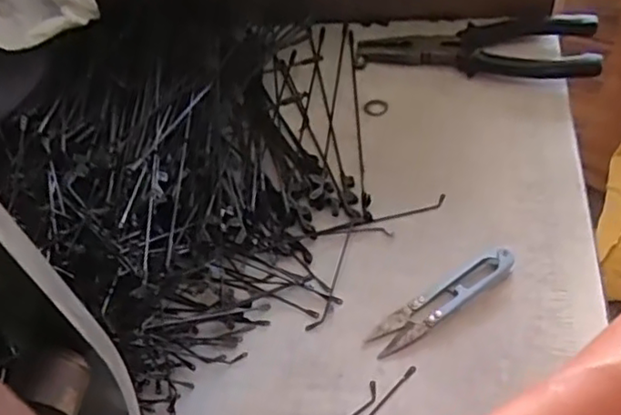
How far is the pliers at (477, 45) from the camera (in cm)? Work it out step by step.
Edges: (356, 48), (593, 37)
True size parallel to the image plane ≈ 18.5 cm
Size in pixels = √((593 − 356)² + (48 − 37)²) = 237 px
Focal length ≈ 640 px
Depth = focal length × true size / size in pixels = 640 × 18.5 / 237 = 50.0 cm
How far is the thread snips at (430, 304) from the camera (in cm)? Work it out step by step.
Edges: (366, 344), (511, 252)
True size parallel to the image plane ≈ 10.1 cm
Size in pixels = √((511 − 366)² + (344 − 252)²) = 172 px
Depth = focal length × true size / size in pixels = 640 × 10.1 / 172 = 37.6 cm
